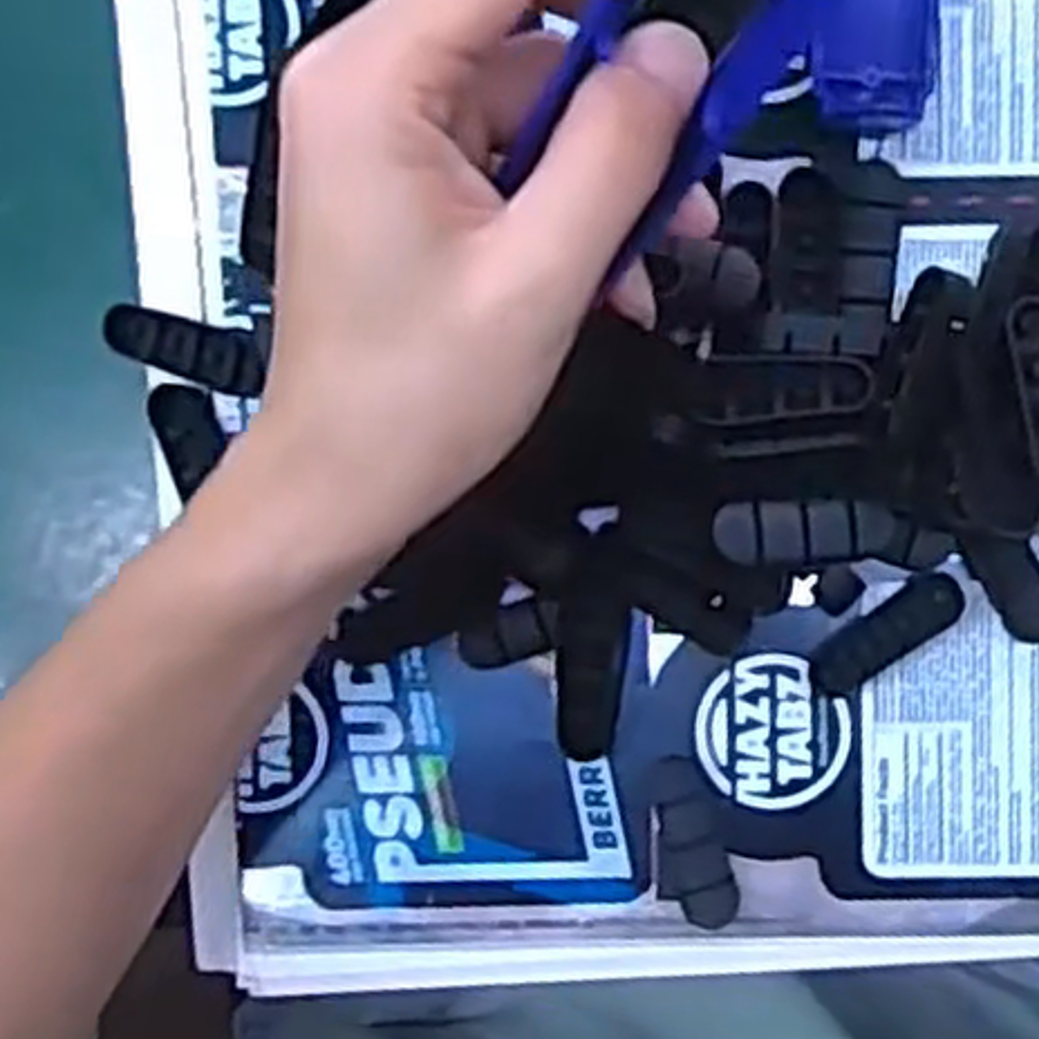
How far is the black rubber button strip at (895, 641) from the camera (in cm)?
41.5
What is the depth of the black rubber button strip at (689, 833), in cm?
42.1
